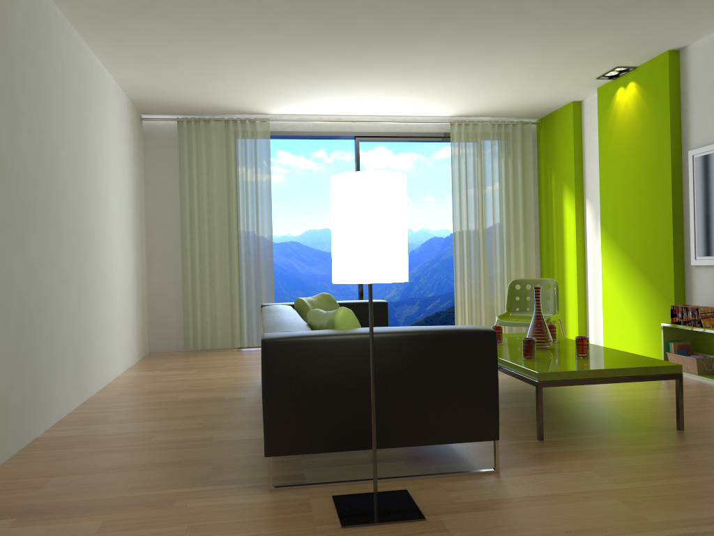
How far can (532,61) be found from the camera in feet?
17.5

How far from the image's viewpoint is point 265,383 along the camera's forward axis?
2498 mm

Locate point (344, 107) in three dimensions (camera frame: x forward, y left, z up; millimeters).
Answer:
(6720, 140, 1747)

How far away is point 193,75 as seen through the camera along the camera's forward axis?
18.0 feet

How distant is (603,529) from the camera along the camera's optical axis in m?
2.09

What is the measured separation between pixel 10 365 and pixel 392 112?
16.4ft

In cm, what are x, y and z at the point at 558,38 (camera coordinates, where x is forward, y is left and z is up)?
(481, -157, 178)

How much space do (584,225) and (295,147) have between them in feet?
25.9

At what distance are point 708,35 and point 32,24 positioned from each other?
4.80m

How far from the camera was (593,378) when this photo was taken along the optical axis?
3.18m

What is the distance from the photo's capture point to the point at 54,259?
150 inches

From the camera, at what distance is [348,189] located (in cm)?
219

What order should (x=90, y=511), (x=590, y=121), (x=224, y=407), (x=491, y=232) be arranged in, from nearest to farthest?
1. (x=90, y=511)
2. (x=224, y=407)
3. (x=590, y=121)
4. (x=491, y=232)

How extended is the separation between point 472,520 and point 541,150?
6078 mm

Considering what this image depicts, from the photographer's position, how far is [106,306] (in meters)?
5.06

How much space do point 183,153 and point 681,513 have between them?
235 inches

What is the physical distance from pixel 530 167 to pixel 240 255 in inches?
141

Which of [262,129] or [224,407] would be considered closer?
[224,407]

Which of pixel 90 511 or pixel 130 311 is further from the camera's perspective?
pixel 130 311

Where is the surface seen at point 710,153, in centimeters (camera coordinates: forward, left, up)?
(480, -275, 89)

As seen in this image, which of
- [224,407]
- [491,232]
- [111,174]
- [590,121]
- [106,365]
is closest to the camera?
[224,407]

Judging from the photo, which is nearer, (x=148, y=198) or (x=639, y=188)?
(x=639, y=188)

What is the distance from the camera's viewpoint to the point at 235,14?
4192 mm
